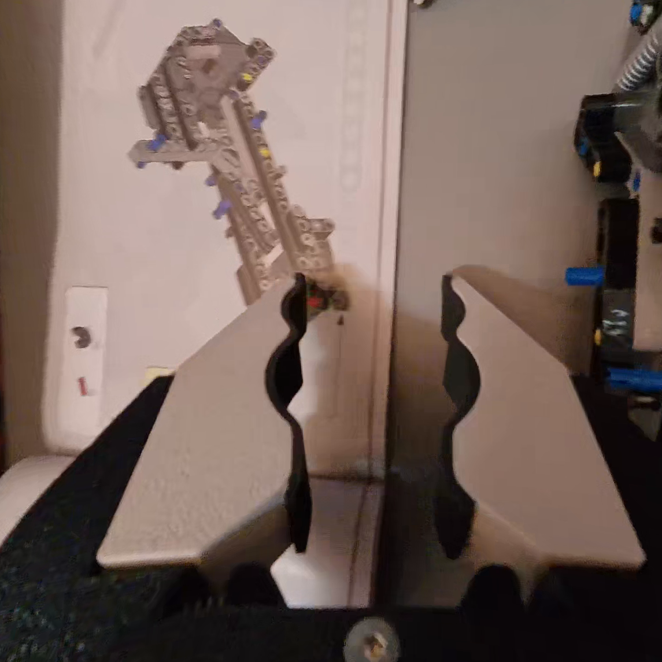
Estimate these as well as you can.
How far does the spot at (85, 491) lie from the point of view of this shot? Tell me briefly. From where the picture was taken, the spot at (85, 491) is about 0.075 metres away.
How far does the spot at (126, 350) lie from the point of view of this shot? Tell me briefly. From where the picture was taken, the spot at (126, 350) is about 0.178 metres away.
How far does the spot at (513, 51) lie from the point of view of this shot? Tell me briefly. From where the picture was taken, the spot at (513, 51) is about 0.144 metres away.
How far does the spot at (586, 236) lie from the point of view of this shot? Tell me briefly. From where the picture was taken, the spot at (586, 236) is about 0.139 metres away.
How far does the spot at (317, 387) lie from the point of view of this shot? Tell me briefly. From where the picture was taken, the spot at (317, 387) is about 0.161 metres away.
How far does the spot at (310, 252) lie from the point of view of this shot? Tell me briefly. From where the picture was taken, the spot at (310, 252) is about 0.161 metres away.
